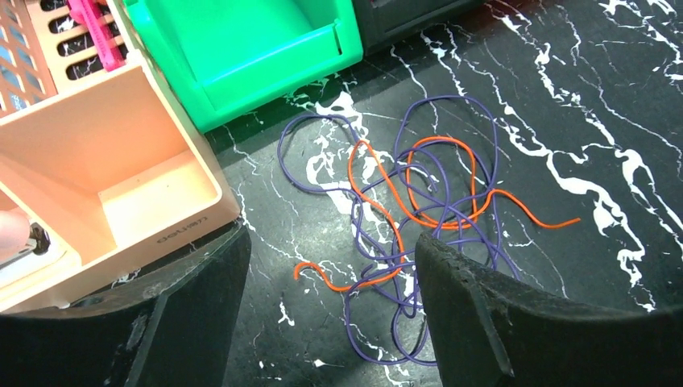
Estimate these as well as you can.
Q: Which has the lower depth value, the surface at [525, 302] or the surface at [388, 54]? Tell me briefly.
A: Closer: the surface at [525, 302]
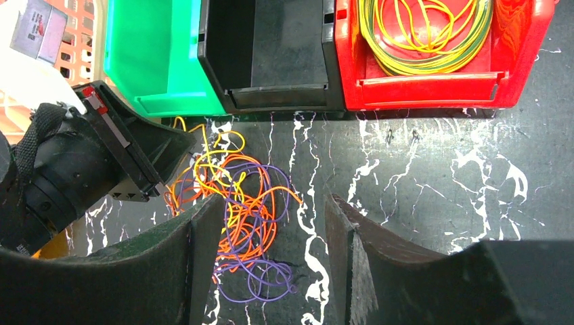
Q: Which has the lower depth value, the surface at [317, 289] or the surface at [457, 83]? Tell me briefly.
A: Closer: the surface at [457, 83]
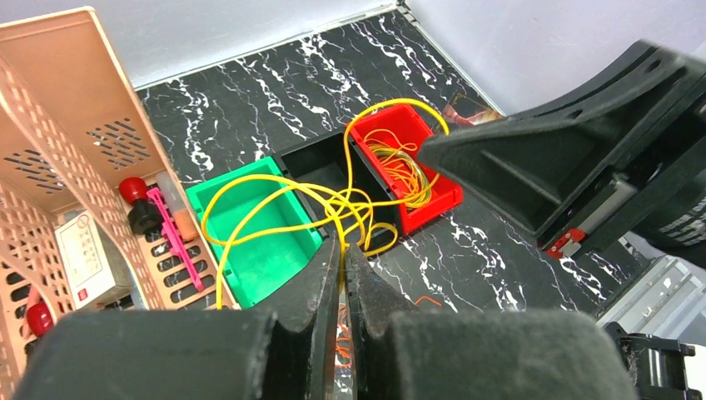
Q: Which has the lower depth value, the surface at [588, 352] or the surface at [688, 91]? Tell me briefly.
A: Closer: the surface at [588, 352]
